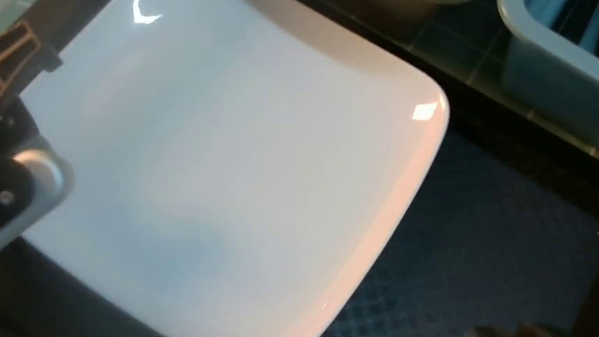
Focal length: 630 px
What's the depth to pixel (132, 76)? 17.0 inches
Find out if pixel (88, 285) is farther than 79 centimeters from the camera Nope
